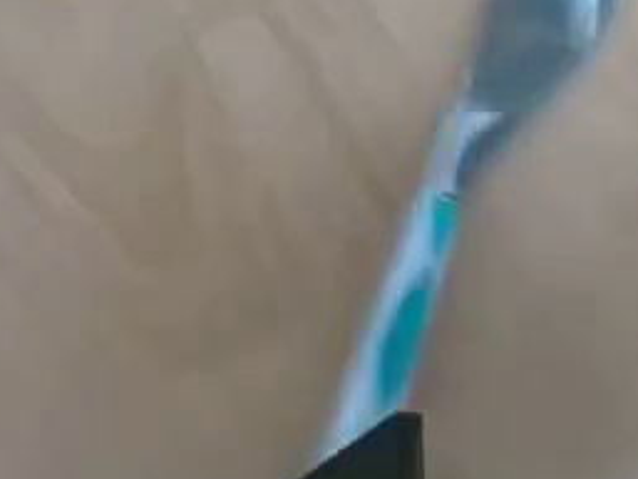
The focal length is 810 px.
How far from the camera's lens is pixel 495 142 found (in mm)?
116

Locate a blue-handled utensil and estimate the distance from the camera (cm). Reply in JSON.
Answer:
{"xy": [408, 313], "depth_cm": 11.8}

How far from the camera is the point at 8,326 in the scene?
0.120 metres

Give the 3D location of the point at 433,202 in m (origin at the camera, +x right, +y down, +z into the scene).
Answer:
(0.017, -0.005, 0.117)

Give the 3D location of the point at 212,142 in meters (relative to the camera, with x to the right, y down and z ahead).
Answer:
(-0.014, -0.013, 0.118)

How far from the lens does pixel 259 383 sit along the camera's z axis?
119 mm

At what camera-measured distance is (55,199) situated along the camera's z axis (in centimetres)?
11.9

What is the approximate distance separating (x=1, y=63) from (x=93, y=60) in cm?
1.2

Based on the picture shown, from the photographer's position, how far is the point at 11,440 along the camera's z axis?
0.398 ft

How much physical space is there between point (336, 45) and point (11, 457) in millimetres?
74

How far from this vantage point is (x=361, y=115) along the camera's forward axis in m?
0.117

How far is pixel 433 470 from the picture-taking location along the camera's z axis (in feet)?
0.389

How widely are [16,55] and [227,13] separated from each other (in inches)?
1.11

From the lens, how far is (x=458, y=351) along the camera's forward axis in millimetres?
118

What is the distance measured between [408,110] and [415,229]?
0.67 inches
